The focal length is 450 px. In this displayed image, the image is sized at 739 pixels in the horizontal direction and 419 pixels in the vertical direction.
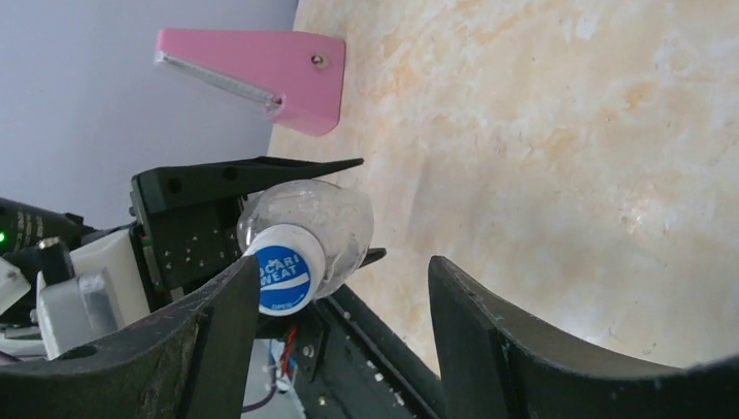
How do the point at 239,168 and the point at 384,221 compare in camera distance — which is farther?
the point at 384,221

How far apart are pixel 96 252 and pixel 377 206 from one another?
0.259 m

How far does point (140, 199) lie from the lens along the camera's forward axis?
21.5cm

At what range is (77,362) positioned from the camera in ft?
0.205

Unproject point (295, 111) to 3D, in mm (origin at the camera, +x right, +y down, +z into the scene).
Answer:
(-84, -110, 498)

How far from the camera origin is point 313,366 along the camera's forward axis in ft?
1.561

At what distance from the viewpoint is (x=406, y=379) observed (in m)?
0.364

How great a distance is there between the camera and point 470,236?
31.3cm

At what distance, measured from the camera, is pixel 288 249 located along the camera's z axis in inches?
6.17

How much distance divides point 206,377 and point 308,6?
0.652 metres

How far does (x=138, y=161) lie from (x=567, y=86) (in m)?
0.660

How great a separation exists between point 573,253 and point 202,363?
21.4cm

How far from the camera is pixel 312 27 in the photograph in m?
0.621

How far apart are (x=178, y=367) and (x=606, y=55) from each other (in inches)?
10.00

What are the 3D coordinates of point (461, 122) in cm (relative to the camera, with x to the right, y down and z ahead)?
(6.8, -6.5, 33.3)

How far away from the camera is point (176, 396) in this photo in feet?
0.245

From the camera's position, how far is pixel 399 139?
0.404m

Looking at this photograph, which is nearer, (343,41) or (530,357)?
(530,357)

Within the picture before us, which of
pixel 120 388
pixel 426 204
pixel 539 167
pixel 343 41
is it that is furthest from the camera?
pixel 343 41

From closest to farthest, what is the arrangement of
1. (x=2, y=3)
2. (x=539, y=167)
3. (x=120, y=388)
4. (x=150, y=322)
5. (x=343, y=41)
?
(x=120, y=388) → (x=150, y=322) → (x=539, y=167) → (x=343, y=41) → (x=2, y=3)

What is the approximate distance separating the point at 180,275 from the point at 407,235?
197 mm

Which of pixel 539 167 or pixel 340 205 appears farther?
pixel 539 167

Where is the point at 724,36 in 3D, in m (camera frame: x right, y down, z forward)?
(0.153, -0.075, 0.194)
